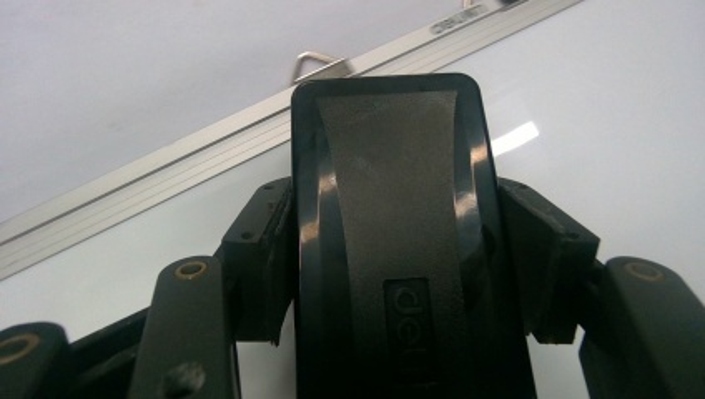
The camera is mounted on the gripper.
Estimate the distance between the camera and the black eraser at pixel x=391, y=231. roughly 2.9 inches
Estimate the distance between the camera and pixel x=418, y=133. roughly 3.2 inches
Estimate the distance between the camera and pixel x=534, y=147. roughly 4.7 inches
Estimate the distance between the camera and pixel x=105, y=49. roughly 5.7 inches
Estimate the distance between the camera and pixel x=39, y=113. roughly 5.4 inches
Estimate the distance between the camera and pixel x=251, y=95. roughly 5.4 inches
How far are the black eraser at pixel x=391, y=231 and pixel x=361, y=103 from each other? roughly 1.2 inches
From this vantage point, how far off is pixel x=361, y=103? roughly 3.3 inches
